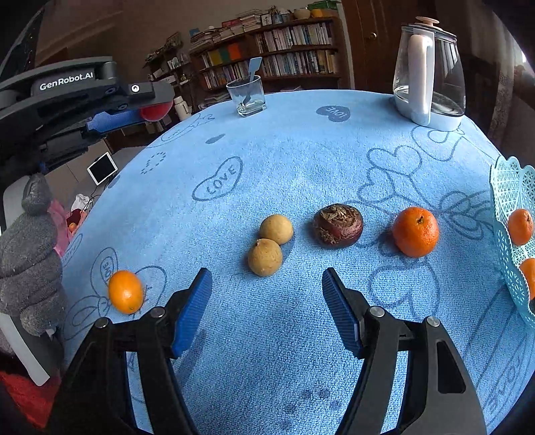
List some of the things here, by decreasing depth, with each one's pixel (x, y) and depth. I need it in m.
1. wooden bookshelf: [187, 89]; 1.866 m
2. white thermos: [182, 110]; 1.625 m
3. wooden bookshelf: [249, 48]; 1.420 m
4. white tablet: [104, 167]; 1.129 m
5. clear glass cup: [238, 89]; 0.344 m
6. brown round longan: [278, 228]; 0.158 m
7. dark red onion: [336, 225]; 0.145 m
8. brown round longan: [264, 258]; 0.143 m
9. orange citrus fruit: [125, 292]; 0.142 m
10. orange citrus fruit: [415, 230]; 0.116 m

